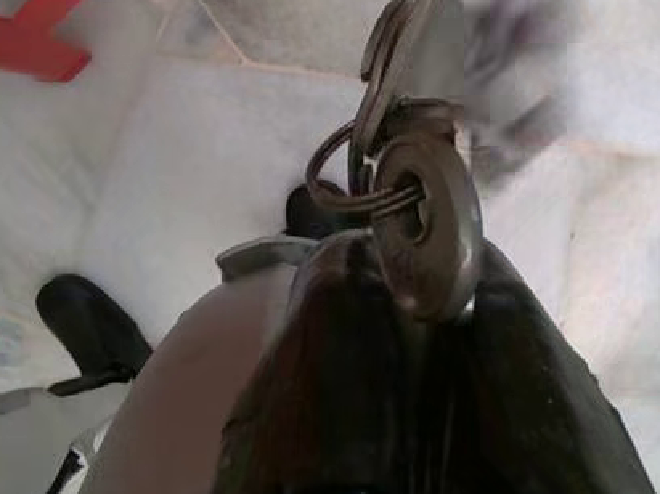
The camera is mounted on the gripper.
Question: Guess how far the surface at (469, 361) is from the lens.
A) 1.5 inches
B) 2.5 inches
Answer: B) 2.5 inches

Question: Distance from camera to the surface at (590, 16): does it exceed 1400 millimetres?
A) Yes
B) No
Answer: B) No

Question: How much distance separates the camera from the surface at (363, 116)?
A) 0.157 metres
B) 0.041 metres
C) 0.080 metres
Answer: C) 0.080 metres

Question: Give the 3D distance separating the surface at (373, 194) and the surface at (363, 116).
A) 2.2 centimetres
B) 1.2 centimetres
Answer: B) 1.2 centimetres

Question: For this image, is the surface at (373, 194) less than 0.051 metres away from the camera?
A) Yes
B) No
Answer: B) No

